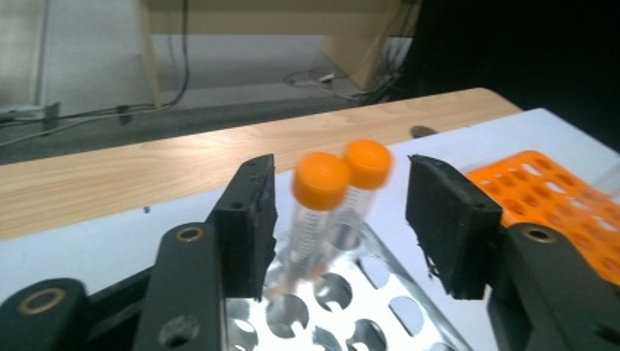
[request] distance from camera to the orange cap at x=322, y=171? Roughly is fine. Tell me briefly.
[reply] The orange cap at x=322, y=171 sits about 115 mm away.
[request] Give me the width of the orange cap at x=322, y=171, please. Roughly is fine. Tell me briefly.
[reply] I'd estimate 19 mm.
